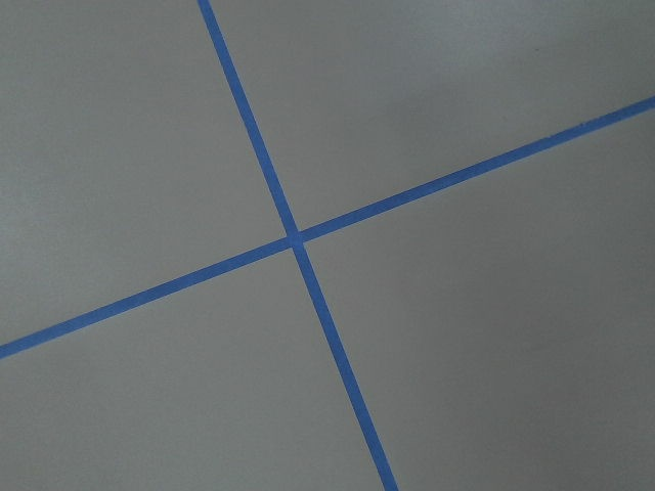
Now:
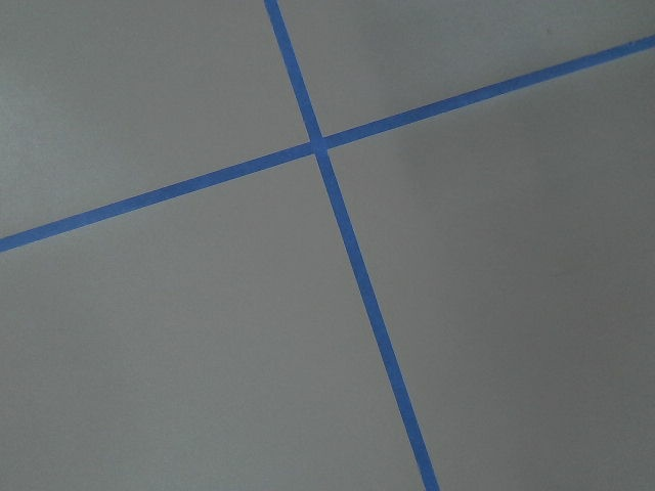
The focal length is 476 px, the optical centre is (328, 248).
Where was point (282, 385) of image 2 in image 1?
[272, 473]
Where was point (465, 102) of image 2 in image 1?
[430, 191]
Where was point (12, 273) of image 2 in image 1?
[9, 379]
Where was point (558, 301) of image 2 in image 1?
[530, 375]
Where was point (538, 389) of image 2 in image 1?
[518, 462]
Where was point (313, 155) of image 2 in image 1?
[291, 249]
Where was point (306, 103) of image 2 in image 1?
[281, 200]
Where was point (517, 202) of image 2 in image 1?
[485, 282]
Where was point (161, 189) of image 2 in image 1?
[148, 290]
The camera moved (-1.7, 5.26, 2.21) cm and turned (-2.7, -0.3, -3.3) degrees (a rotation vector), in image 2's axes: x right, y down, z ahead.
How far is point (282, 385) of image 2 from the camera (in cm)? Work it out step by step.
Same point in image 1: (272, 473)
Lens distortion: small
Corrected for the turn = (272, 473) rotated by (2.7, 0.3, 3.3) degrees = (264, 443)
Parallax in y = 443 - 385 = 58 px
Pixels from centre = 443 - 248 = 195 px
Depth = (focal length * move down - pixels from centre * move ahead) / parallax = (476 * 5.26 - 195 * 2.21) / 58 = (2503.76 - 430.95) / 58 = 2072.81 / 58 = 35.7 cm
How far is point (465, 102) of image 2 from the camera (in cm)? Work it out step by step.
Same point in image 1: (430, 191)
Lens distortion: small
Corrected for the turn = (430, 191) rotated by (2.7, 0.3, 3.3) degrees = (437, 174)
Parallax in y = 174 - 102 = 72 px
Pixels from centre = 174 - 248 = -74 px
Depth = (focal length * move down - pixels from centre * move ahead) / parallax = (476 * 5.26 - (-74) * 2.21) / 72 = (2503.76 - (-163.54)) / 72 = 2667.3 / 72 = 37.0 cm
